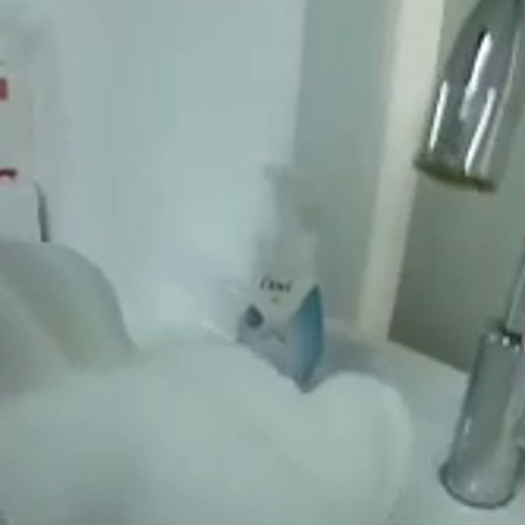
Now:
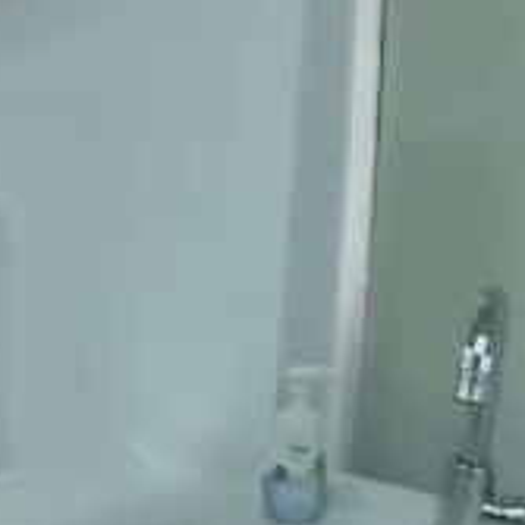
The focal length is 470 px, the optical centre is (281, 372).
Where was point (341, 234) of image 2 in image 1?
[402, 9]
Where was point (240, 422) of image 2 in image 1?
[252, 253]
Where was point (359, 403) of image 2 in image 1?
[417, 244]
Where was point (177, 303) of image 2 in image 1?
[195, 106]
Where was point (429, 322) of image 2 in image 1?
[517, 136]
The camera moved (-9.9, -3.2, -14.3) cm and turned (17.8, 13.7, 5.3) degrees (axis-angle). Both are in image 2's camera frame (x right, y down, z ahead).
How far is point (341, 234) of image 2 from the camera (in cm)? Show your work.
Match in image 1: (402, 9)
Lens distortion: too large to triangulate
Depth by eye ≈ 64.1 cm
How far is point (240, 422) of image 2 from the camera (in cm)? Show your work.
Match in image 1: (252, 253)
Lens distortion: small
With the camera's turn undone = (252, 253) rotated by (-17.8, -13.7, -5.3) degrees = (133, 409)
Disparity in x = 133 - 240 = -107 px
Pixels from centre = 133 - 281 = -148 px
Depth = (focal length · move right - pixels from centre · move ahead) / disparity = (470 · (-9.9) - (-148) · (-14.3)) / (-107) = (-4653 - 2116.4) / (-107) = -6769.4 / (-107) = 63.3 cm
